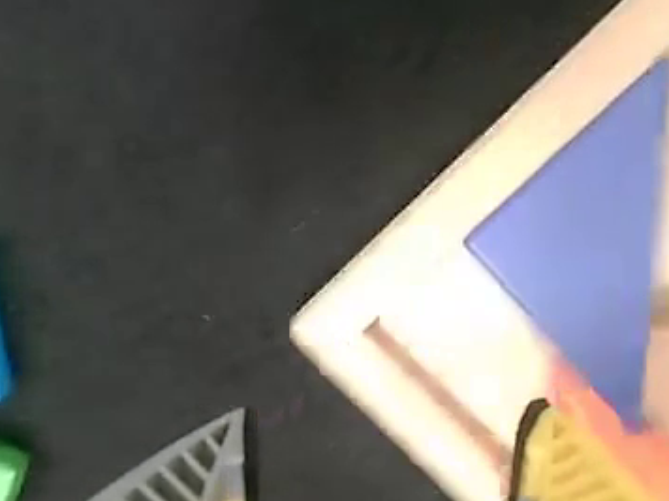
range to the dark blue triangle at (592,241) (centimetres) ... 15.6
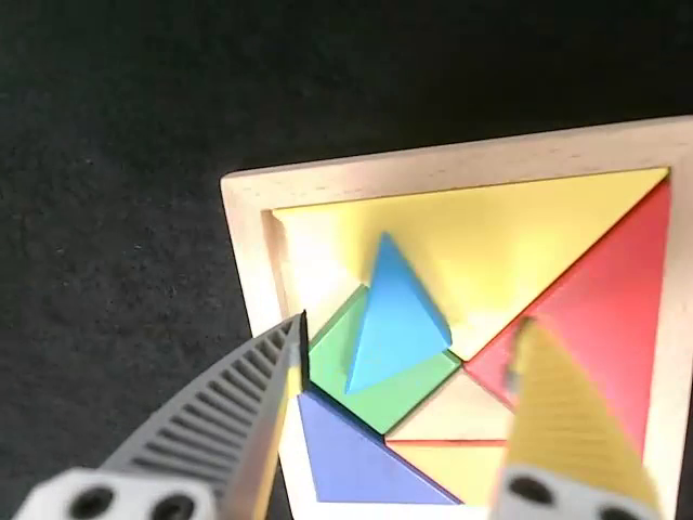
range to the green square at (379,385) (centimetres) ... 14.7
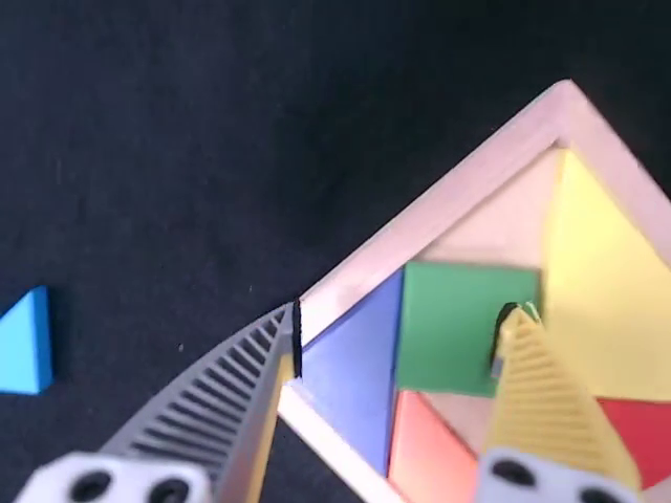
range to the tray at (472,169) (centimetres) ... 12.3
